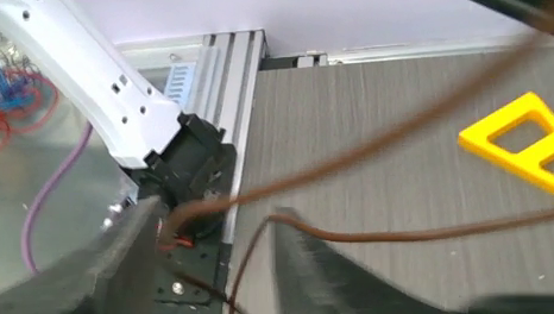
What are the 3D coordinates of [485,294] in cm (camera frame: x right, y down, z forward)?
(18.3, 12.2, 47.4)

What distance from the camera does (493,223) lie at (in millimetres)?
515

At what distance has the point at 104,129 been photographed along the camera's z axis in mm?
419

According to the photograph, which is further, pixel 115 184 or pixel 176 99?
pixel 176 99

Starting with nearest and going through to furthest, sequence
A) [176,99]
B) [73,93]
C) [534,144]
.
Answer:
[73,93] < [534,144] < [176,99]

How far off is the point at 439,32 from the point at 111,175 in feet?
1.58

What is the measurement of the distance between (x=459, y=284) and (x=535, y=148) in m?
0.17

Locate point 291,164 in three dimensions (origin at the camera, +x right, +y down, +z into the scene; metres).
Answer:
(0.015, 0.009, 0.598)

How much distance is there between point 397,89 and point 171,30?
1.132ft

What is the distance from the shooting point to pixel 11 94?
0.72 metres

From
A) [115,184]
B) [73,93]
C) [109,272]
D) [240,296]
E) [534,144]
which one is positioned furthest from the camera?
[115,184]

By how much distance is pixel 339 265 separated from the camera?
0.325 feet

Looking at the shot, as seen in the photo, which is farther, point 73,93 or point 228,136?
point 228,136

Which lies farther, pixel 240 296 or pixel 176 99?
pixel 176 99

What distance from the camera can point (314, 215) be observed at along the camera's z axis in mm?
552

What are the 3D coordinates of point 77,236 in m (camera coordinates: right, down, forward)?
(-0.235, 0.093, 0.585)

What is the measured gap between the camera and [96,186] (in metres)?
0.63

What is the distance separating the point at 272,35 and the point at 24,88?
37.9 cm

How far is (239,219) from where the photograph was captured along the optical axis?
56.5cm

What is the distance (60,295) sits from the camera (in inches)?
3.03

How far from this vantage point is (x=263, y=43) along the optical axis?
747 millimetres

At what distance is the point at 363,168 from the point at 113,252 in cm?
49.5

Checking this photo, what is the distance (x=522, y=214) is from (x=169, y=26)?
52.6 centimetres
